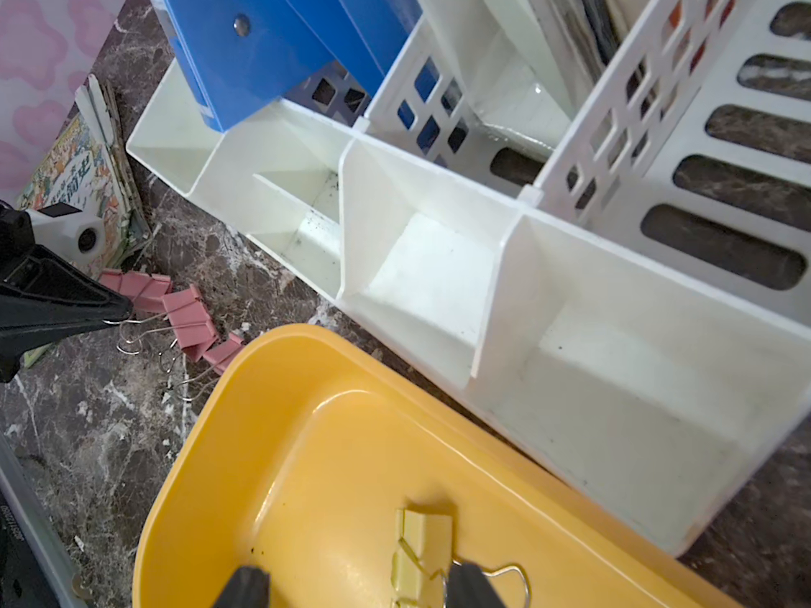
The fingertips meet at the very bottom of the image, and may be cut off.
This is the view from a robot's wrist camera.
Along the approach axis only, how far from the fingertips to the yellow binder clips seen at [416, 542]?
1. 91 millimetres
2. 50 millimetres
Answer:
1
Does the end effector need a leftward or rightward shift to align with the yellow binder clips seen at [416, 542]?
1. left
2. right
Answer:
2
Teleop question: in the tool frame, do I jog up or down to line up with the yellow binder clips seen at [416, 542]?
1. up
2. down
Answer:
2
